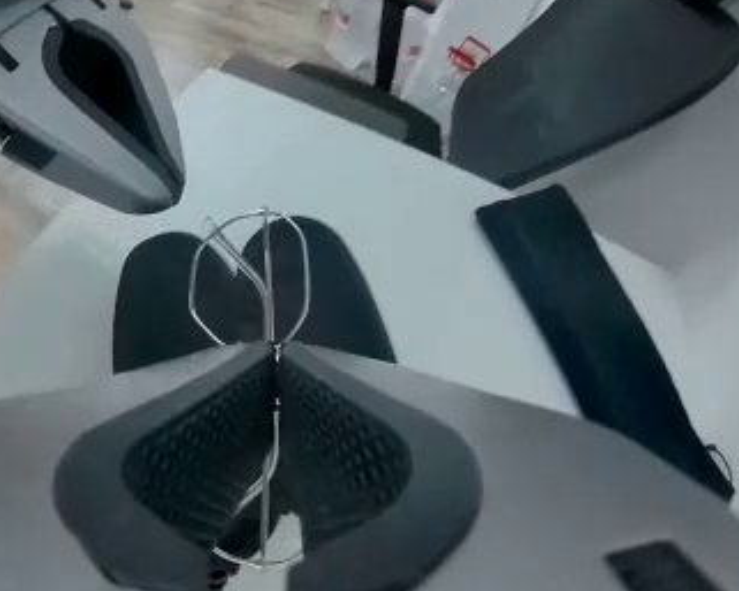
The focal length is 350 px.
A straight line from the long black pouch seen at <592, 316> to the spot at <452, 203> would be 156 millimetres long.
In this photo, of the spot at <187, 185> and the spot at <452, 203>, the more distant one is the spot at <452, 203>.
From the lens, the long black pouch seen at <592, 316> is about 298 millimetres away.
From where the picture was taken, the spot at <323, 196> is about 269 millimetres away.
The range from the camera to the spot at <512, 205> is 314 millimetres.
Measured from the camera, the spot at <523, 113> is 556 millimetres away.
